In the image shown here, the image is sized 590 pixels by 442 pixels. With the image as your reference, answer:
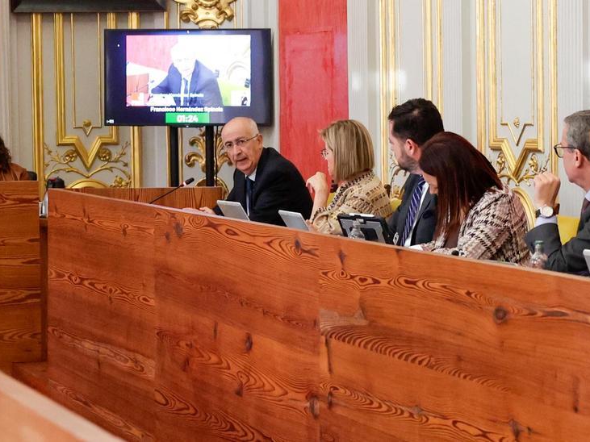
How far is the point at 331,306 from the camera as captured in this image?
8.79 feet

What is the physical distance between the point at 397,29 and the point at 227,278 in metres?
3.33

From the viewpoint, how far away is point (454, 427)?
2.30 metres

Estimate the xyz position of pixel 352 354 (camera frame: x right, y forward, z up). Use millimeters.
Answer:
(126, 2620, -294)

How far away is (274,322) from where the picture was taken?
2.92 m

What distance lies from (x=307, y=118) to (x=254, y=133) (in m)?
1.80

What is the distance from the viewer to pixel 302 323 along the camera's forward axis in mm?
2801

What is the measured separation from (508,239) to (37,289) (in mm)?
2080

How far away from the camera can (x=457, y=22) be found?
224 inches

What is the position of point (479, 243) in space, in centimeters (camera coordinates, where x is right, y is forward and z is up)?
(54, 349, -7)

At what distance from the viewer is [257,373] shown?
302 cm

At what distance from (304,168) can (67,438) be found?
6076 millimetres

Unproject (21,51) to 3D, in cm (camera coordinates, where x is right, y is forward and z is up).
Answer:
(-182, 794, 113)

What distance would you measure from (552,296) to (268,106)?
17.8 feet

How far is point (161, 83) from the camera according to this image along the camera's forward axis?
7329 mm

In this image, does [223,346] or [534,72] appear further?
[534,72]

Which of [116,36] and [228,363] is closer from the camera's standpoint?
[228,363]

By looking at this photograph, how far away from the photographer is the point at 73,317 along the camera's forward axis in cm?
427

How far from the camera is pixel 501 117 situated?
540 centimetres

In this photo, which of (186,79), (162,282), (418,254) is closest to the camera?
(418,254)

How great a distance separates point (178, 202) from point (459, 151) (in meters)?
2.23

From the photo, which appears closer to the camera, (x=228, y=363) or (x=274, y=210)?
(x=228, y=363)

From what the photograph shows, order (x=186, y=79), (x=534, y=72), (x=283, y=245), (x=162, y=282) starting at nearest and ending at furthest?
(x=283, y=245), (x=162, y=282), (x=534, y=72), (x=186, y=79)
